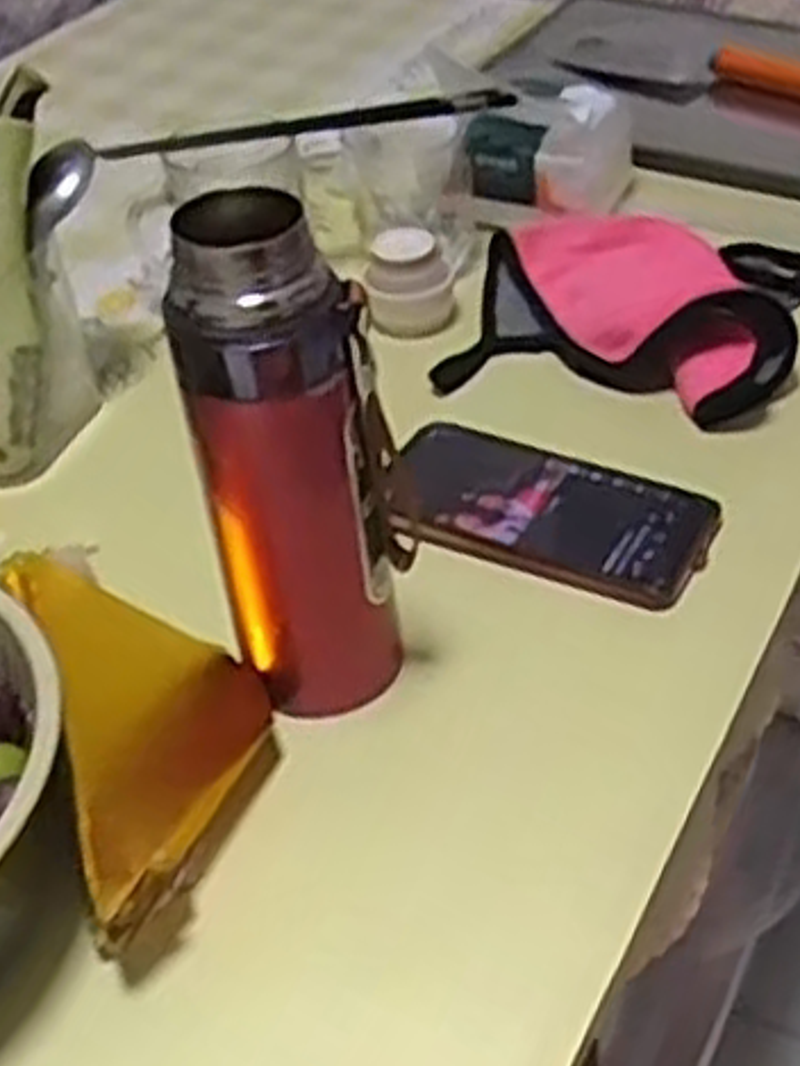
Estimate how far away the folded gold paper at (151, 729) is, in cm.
54.9
